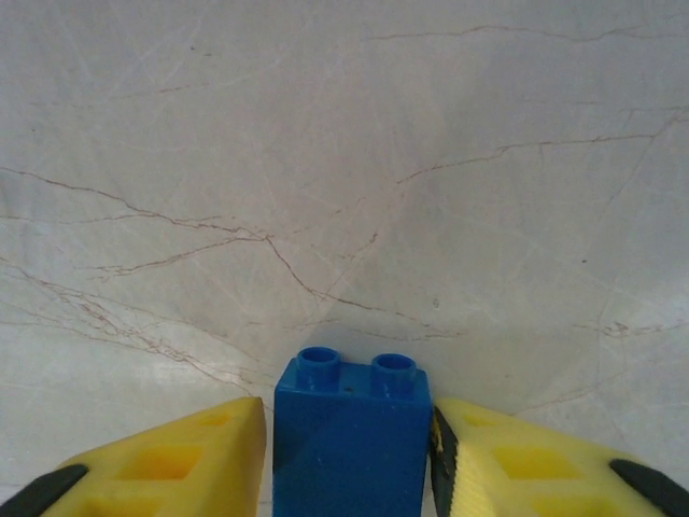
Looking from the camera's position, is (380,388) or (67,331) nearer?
(380,388)

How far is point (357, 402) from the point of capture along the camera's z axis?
8.3 cm

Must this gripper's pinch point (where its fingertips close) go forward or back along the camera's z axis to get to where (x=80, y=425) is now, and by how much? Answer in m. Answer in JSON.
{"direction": "forward", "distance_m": 0.018}

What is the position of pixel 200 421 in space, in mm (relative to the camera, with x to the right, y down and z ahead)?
(-26, 30, 78)

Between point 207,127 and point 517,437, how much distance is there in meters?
0.086

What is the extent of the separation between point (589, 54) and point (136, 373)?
0.123 m

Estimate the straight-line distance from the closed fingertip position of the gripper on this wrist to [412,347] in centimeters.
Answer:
2.2

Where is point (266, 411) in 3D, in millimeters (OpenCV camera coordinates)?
(-18, 37, 103)

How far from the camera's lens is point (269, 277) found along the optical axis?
0.317 ft

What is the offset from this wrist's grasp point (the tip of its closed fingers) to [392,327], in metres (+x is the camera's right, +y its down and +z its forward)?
(0.010, -0.020, 0.003)

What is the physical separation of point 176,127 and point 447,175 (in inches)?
2.35

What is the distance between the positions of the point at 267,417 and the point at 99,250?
0.057 metres

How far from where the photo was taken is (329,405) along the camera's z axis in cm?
8.3

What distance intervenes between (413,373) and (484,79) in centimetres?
6.1

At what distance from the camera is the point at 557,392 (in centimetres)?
9.4

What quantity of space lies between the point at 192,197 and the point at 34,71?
4.5 centimetres

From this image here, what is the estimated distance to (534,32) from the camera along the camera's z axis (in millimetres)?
81

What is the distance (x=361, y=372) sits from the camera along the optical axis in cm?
9.4

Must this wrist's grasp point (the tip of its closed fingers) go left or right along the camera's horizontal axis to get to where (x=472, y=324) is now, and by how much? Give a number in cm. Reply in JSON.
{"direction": "right", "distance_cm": 2.8}

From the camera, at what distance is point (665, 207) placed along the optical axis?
3.29 inches

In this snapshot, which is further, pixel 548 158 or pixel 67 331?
pixel 67 331

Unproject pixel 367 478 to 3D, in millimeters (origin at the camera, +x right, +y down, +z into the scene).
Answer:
(6, 45, 86)

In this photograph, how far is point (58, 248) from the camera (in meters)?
0.102

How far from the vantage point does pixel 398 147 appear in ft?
0.288
